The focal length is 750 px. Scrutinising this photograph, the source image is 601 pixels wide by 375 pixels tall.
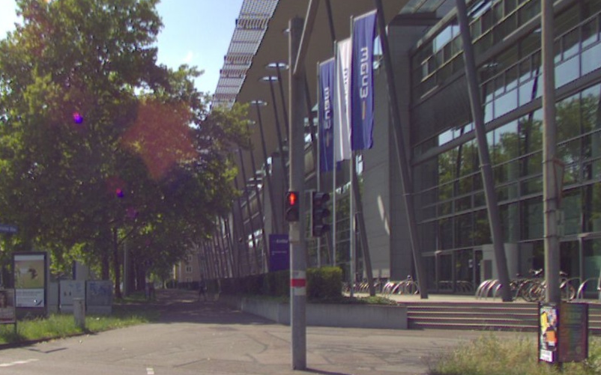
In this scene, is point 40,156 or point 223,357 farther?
point 40,156

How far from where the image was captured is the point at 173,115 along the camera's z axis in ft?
126

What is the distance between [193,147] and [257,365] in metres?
27.7

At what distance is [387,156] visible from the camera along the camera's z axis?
173ft

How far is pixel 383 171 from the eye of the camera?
5338 cm

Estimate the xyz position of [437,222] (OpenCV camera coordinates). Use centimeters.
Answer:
(816, 219, 4841)

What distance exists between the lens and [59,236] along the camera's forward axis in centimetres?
4007

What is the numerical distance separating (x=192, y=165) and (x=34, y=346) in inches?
871

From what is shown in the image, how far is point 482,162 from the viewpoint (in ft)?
88.4

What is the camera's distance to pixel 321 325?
24499mm

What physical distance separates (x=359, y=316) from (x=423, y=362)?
9763mm

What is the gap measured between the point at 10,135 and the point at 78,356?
22.5 metres

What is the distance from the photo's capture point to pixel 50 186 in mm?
33294

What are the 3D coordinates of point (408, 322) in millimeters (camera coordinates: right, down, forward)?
(3226, 4024, 23495)

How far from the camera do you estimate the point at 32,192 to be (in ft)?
112

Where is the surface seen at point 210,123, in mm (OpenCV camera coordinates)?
(-4762, -3236, 39350)

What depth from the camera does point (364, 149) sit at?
27191mm

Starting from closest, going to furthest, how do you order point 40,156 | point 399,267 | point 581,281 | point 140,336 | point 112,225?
point 140,336 → point 581,281 → point 40,156 → point 112,225 → point 399,267

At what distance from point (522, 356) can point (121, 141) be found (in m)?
30.0

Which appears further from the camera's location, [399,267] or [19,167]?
[399,267]

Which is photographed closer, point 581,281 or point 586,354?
point 586,354

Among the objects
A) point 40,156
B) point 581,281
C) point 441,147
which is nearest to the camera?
point 581,281

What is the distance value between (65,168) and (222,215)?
809 centimetres
